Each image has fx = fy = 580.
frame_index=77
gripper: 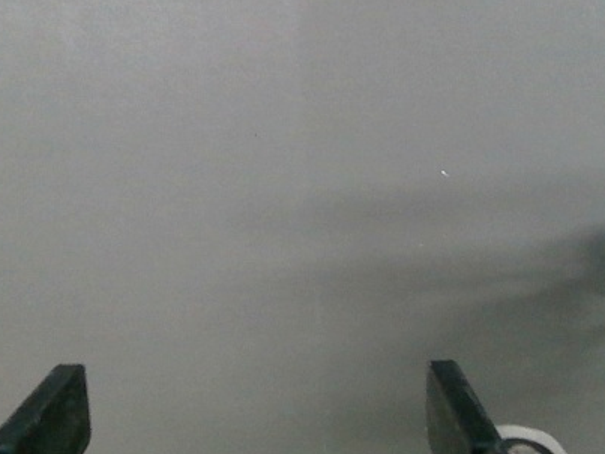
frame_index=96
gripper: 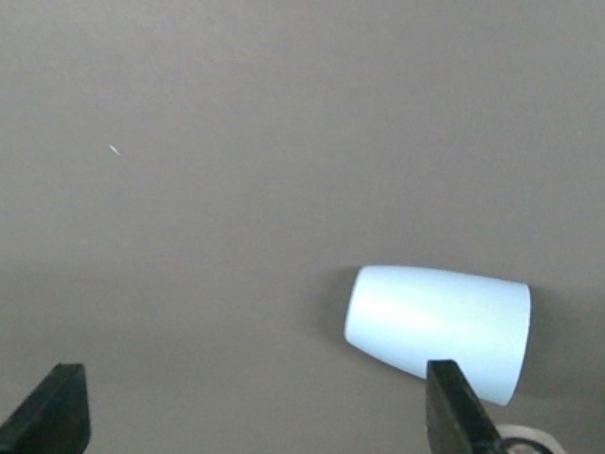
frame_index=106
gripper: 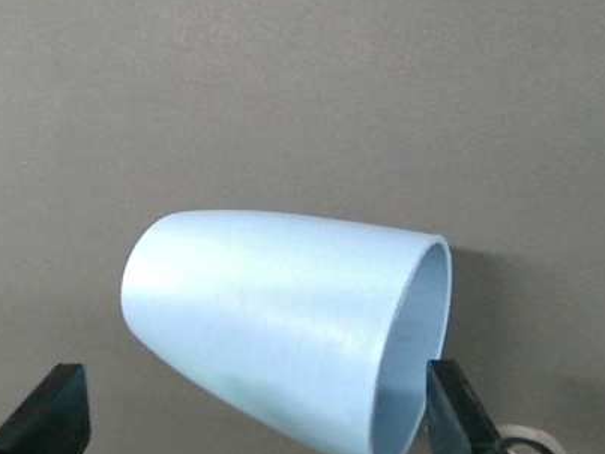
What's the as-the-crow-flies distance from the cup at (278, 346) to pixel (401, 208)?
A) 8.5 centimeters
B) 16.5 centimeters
A
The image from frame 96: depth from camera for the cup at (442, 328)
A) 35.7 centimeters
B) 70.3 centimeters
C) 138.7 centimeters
A
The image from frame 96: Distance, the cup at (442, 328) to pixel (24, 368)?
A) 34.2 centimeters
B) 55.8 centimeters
A
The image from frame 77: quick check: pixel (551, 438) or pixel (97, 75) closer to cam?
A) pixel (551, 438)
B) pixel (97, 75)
B
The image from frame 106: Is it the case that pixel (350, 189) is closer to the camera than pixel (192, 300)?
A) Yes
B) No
B
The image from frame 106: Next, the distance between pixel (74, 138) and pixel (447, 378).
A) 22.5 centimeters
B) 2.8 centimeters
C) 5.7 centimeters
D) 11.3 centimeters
A
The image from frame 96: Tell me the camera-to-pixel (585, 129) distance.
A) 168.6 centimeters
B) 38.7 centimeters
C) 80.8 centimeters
B
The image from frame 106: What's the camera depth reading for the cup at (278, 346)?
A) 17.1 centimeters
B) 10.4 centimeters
A
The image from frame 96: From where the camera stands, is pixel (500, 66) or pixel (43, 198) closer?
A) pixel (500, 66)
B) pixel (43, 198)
A
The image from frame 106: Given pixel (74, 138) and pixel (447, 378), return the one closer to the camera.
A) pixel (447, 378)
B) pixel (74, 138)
A
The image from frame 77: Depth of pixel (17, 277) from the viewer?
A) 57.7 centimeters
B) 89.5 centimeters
A
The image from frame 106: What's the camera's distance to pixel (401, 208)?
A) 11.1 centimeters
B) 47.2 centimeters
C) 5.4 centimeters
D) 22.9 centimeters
D
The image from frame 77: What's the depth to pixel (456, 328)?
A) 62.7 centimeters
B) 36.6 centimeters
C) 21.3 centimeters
A
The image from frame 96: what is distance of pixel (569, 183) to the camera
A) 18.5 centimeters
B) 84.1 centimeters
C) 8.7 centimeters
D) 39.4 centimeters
D
